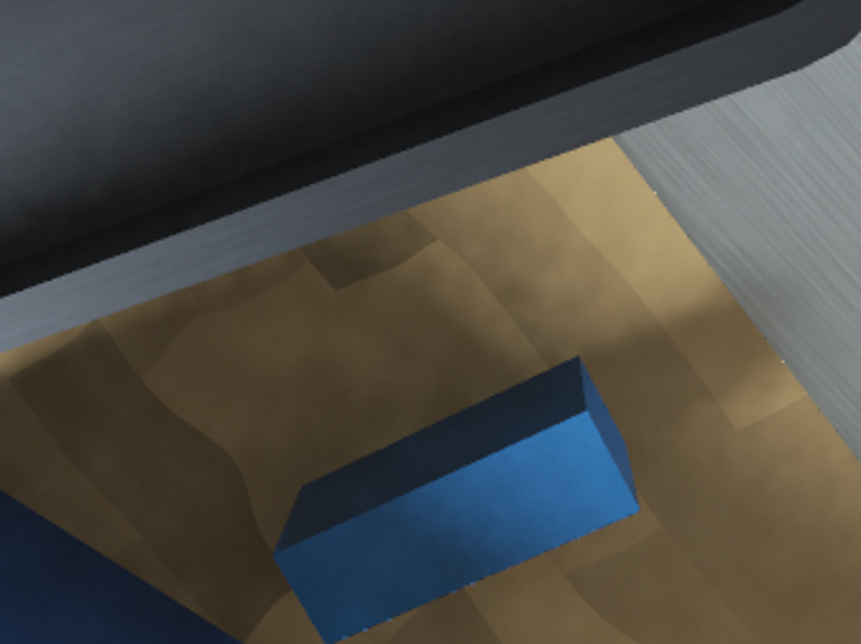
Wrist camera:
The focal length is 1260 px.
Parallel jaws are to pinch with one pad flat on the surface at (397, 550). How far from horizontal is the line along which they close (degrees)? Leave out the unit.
90
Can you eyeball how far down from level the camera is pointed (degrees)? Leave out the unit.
74
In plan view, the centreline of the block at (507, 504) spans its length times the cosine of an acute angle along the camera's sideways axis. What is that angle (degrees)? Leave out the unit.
28
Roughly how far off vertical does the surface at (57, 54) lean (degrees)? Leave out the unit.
90
